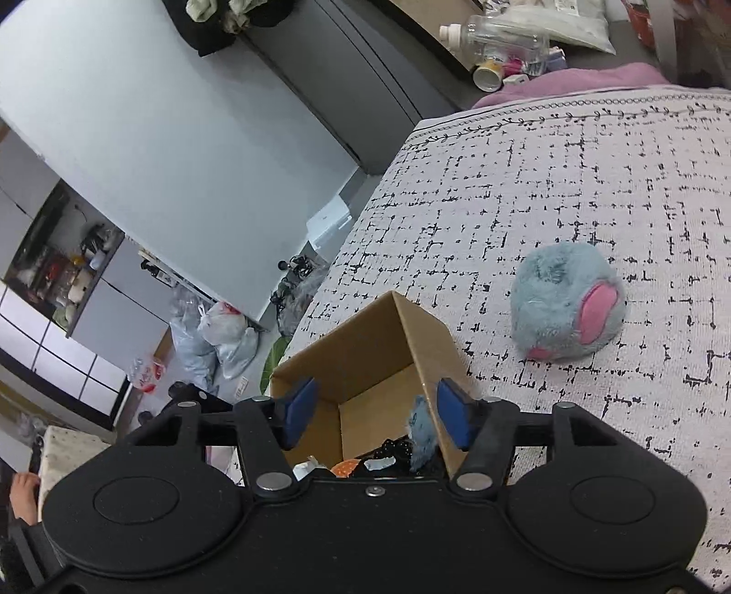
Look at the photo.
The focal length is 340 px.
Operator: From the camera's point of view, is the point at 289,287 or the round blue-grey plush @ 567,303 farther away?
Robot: point at 289,287
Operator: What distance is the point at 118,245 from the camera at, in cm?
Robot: 178.0
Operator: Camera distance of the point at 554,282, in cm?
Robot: 21.7
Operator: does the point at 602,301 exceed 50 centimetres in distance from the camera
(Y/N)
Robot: N
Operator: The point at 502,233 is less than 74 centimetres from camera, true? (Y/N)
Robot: Y
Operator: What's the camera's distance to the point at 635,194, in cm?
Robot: 24.9
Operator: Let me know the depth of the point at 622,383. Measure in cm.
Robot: 18.8
